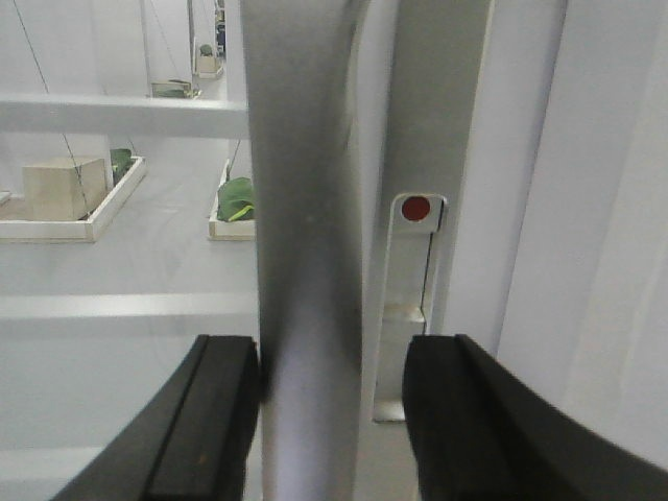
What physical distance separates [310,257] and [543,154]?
90mm

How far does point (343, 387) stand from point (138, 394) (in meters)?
0.11

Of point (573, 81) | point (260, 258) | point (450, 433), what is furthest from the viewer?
point (573, 81)

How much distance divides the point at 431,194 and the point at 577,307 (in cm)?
7.0

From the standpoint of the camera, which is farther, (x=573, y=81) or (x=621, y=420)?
(x=621, y=420)

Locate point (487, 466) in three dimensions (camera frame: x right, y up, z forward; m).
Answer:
(0.023, -0.034, 0.075)

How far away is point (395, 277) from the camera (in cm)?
17.3

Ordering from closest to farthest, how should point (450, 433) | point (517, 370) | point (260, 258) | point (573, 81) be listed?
1. point (450, 433)
2. point (260, 258)
3. point (573, 81)
4. point (517, 370)

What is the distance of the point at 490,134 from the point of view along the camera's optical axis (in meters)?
0.16

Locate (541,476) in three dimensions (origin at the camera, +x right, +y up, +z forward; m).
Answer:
(0.028, -0.032, 0.068)

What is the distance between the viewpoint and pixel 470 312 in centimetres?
17.7

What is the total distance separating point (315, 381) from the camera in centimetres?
11.6

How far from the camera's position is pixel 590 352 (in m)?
0.19

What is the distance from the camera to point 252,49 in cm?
9.4

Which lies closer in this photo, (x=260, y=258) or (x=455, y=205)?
(x=260, y=258)

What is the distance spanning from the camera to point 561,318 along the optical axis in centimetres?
18.2

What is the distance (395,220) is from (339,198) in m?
0.06

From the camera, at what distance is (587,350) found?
19.1cm

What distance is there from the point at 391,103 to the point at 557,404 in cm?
13.5

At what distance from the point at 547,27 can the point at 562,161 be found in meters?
0.04

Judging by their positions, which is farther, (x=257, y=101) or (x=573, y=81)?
(x=573, y=81)

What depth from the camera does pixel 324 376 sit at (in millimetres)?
116

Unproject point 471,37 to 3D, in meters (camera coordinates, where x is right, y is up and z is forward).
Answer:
(0.039, 0.055, 0.145)
